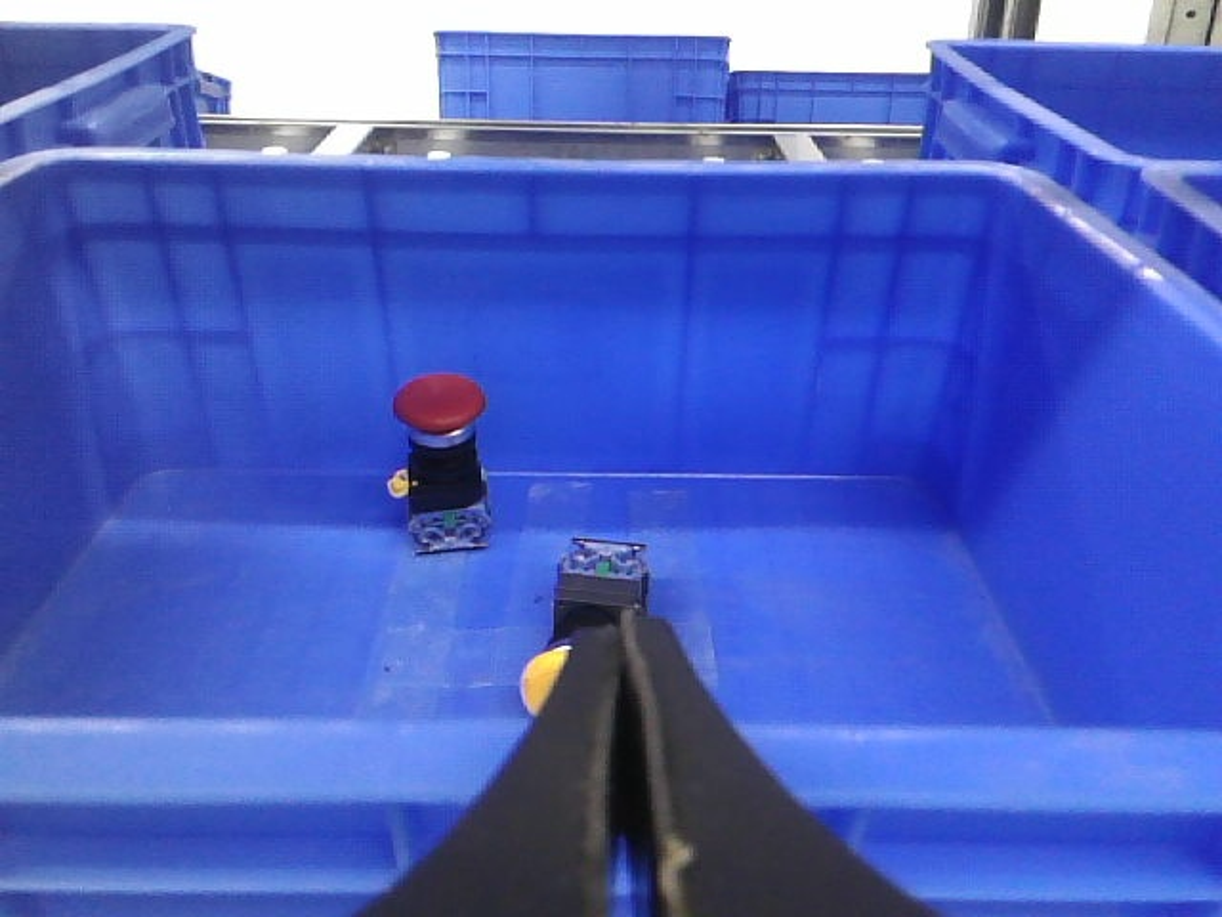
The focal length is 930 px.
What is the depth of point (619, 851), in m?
0.095
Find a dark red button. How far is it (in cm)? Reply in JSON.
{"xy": [440, 402], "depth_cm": 36.5}
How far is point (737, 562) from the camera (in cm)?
39.3
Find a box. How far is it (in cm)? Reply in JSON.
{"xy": [493, 75], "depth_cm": 101.7}
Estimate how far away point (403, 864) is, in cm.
15.0
